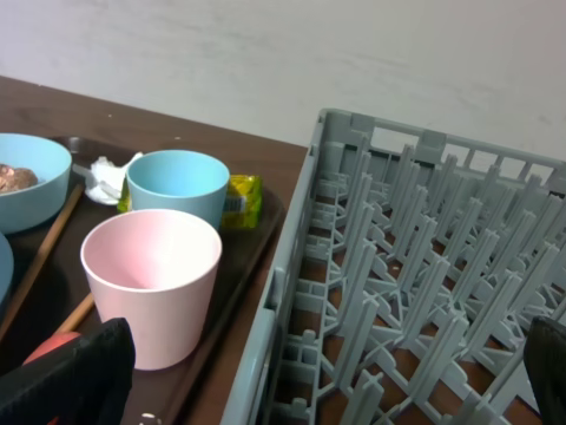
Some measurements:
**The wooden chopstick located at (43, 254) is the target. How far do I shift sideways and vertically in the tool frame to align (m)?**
left: 0.233 metres, down: 0.087 metres

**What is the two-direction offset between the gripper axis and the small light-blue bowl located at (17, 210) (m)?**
left: 0.260 metres, down: 0.058 metres

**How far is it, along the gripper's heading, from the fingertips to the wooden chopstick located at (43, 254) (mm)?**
approximately 188 millimetres

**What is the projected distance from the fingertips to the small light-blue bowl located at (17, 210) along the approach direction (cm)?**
approximately 21.0 centimetres

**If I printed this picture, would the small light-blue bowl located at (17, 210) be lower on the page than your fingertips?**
no

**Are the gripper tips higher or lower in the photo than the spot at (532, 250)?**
lower

